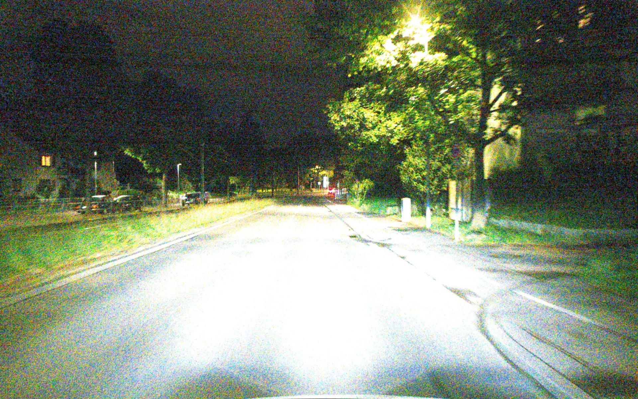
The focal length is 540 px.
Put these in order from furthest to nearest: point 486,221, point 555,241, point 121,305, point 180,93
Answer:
point 180,93
point 486,221
point 555,241
point 121,305

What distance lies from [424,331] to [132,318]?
11.5 ft

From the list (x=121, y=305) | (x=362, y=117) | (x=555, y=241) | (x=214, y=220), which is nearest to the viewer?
(x=121, y=305)

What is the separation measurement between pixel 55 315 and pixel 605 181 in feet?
50.7

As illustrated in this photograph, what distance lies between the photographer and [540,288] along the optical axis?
8.51 m

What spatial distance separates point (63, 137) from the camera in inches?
1374

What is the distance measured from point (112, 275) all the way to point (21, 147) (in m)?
58.2

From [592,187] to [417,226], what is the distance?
727cm

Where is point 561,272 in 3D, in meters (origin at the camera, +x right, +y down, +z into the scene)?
(4.58, 1.41, 10.35)

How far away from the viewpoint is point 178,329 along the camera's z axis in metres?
6.05

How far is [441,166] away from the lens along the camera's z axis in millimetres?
26490

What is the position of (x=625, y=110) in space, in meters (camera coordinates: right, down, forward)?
(11.56, -3.13, 20.56)

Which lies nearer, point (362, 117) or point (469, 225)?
point (469, 225)

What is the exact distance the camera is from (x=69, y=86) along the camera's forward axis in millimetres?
33050

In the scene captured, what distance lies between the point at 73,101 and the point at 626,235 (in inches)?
1215

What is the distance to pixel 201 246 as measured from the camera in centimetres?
1521

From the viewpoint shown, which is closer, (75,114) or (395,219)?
(395,219)

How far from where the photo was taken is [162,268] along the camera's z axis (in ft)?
35.4

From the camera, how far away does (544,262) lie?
37.8 ft

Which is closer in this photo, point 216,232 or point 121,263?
point 121,263

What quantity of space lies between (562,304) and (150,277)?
22.4 feet

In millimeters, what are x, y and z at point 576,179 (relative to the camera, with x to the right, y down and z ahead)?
(7644, -495, 16293)

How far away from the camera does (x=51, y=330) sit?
19.6ft
